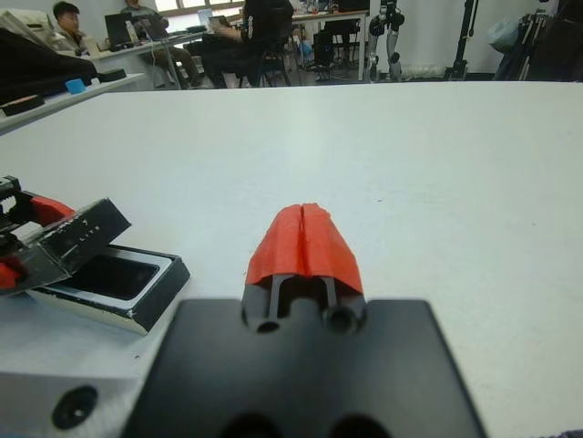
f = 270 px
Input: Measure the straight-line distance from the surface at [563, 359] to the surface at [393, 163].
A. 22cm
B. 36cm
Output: A
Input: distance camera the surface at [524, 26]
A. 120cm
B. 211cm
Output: B
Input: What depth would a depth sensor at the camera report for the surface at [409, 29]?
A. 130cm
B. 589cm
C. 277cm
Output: C
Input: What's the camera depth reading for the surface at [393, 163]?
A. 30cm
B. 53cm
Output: A
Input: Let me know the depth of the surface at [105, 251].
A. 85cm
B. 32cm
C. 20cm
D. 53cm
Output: C
